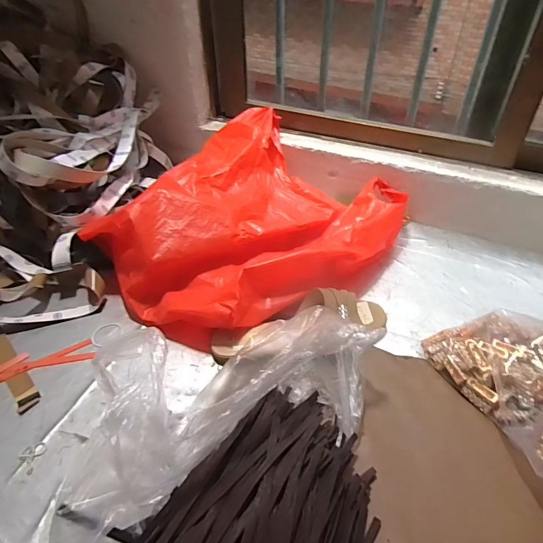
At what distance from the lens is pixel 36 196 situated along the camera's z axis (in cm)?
60.9

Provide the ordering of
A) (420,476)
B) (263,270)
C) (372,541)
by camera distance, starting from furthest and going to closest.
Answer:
(263,270) → (420,476) → (372,541)

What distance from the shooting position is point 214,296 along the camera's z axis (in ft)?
1.686

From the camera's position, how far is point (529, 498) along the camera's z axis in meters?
0.365

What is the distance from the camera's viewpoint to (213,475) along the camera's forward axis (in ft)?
1.173

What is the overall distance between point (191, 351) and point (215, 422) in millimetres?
178

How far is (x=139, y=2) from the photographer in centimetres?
71.0

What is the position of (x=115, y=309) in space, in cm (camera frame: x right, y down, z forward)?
(-22.7, 5.4, 57.1)

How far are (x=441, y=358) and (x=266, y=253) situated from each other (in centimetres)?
30.2

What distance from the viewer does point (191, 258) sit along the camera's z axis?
54.0 centimetres

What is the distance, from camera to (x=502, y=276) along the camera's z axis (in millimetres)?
608

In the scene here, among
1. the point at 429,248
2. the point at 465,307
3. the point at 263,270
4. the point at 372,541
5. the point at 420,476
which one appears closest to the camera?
the point at 372,541

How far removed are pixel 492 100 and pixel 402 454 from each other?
1.993 ft

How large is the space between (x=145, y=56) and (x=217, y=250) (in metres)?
0.534

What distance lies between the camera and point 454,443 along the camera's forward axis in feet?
1.338

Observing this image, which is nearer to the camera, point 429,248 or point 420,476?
point 420,476

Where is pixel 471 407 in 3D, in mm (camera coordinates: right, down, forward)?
(241, 163, 433)

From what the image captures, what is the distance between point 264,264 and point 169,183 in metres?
0.200

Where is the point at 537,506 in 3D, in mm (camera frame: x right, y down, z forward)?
(266, 234, 359)

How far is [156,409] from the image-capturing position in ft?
1.111

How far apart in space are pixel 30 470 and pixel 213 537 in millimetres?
219

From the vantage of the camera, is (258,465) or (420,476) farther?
(420,476)
